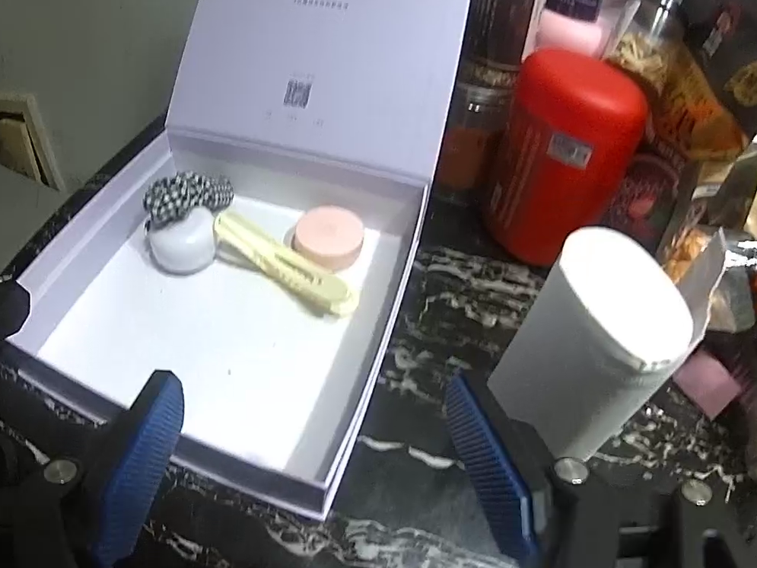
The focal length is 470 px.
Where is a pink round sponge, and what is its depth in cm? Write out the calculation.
Pixel: (328, 236)
Opposite edges: (298, 221), (360, 249)
Size in the image = sqrt((360 - 298)^2 + (249 - 221)^2) = 68 px
True size: about 5.0 cm
Distance = focal length * true size / size in the image = 470 * 5.0 / 68 = 34.6 cm
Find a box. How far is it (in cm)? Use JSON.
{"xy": [319, 57], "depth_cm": 33.2}
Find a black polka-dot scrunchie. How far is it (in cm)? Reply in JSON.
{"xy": [172, 198], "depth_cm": 30.6}
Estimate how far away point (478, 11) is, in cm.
30.3
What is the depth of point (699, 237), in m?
0.292
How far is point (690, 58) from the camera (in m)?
0.244
